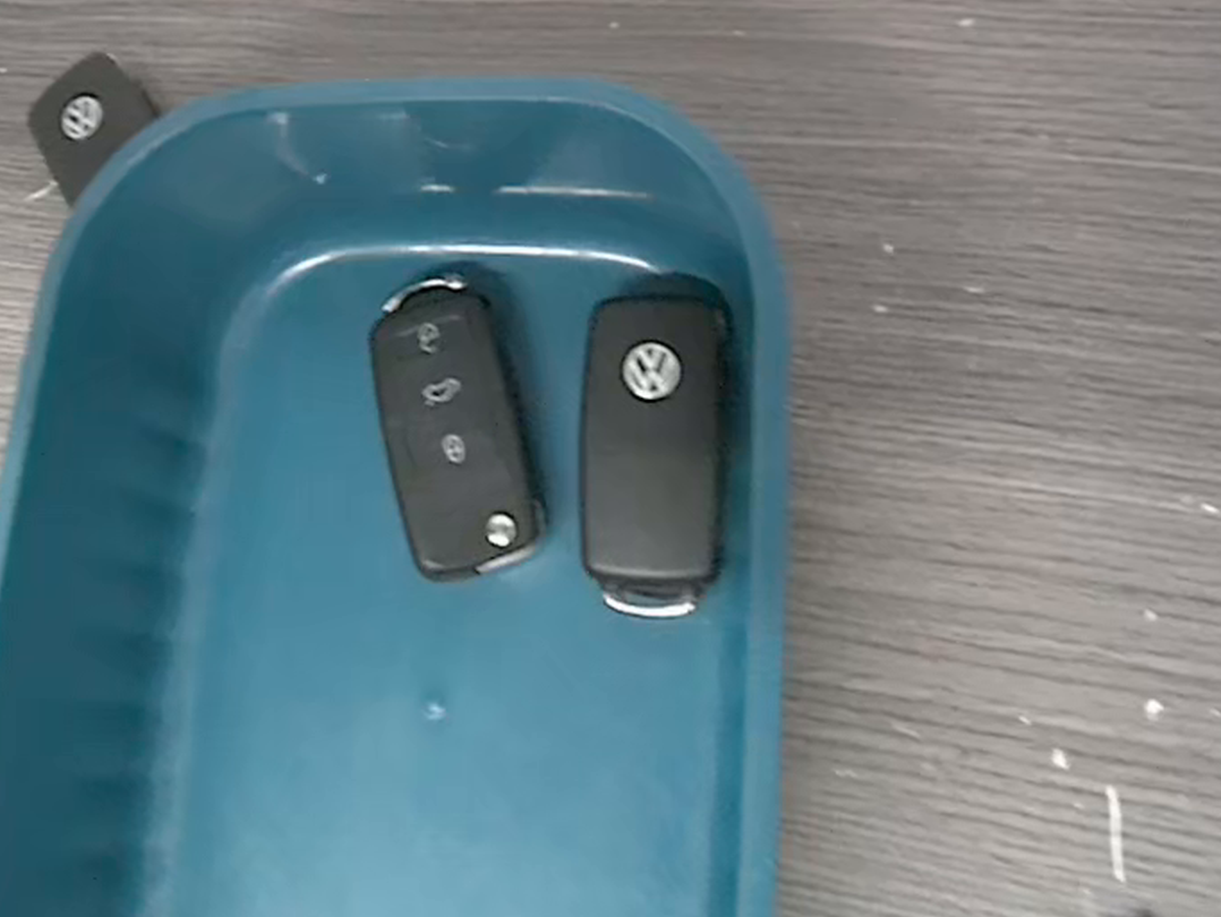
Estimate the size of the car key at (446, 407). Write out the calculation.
True size ~ 6.6 cm
Edges: (419, 285), (483, 570)
Size in the image = sqrt((483 - 419)**2 + (570 - 285)**2) = 292 px
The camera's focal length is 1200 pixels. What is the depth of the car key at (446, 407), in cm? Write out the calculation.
Distance = focal length * true size / size in the image = 1200 * 6.6 / 292 = 27.1 cm
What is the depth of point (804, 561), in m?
0.281
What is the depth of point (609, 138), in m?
0.259
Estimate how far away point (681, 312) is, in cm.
28.1
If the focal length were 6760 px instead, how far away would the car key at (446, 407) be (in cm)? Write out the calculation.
Distance = focal length * true size / size in the image = 6760 * 6.6 / 292 = 152.8 cm
